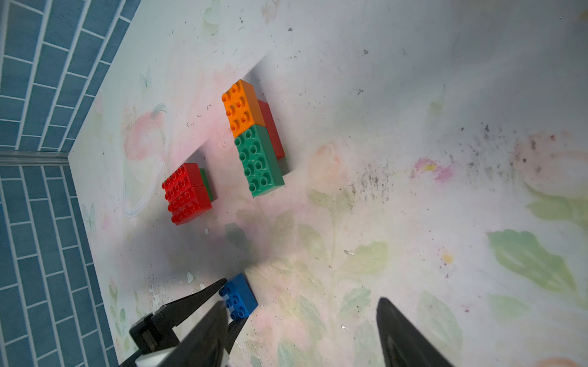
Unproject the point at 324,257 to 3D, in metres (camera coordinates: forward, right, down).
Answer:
(0.227, 0.031, 0.069)

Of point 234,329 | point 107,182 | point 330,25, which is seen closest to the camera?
point 330,25

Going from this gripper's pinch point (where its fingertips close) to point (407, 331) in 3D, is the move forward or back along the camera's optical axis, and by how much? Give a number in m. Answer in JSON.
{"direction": "back", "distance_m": 0.023}

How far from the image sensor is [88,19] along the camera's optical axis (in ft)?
1.330

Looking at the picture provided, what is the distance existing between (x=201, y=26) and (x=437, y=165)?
34.8cm

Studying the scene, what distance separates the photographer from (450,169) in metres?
0.164

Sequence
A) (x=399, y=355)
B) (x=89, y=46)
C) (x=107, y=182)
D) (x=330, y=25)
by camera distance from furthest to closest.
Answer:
(x=107, y=182) > (x=89, y=46) > (x=330, y=25) > (x=399, y=355)

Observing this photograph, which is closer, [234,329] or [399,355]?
[399,355]

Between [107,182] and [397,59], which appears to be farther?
[107,182]

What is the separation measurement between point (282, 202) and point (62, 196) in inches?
32.31

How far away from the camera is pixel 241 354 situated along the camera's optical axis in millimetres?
310

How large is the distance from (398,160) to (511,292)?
121mm

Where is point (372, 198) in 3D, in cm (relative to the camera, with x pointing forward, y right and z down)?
(19.6, 7.2, 0.8)

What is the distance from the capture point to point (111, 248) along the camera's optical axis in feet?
1.813

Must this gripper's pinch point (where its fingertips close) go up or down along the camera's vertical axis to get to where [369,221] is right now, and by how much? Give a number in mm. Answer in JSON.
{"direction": "up", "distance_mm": 22}

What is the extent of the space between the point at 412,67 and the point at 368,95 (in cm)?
3.8

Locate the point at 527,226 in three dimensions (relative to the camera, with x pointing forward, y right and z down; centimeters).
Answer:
(14.4, 16.1, 2.3)

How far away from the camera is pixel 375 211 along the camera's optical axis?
196mm

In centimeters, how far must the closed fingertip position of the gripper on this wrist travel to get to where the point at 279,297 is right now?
18.8

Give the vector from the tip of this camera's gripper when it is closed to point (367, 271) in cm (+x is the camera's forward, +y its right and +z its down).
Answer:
(10.9, 6.9, 2.4)

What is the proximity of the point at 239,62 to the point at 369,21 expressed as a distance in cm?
16.1

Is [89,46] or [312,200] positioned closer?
[312,200]

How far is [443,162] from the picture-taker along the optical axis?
0.544 ft

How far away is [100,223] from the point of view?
0.579 metres

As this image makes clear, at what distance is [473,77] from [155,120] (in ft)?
1.506

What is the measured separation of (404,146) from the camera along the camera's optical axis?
17.9 cm

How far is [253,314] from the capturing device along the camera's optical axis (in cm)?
29.1
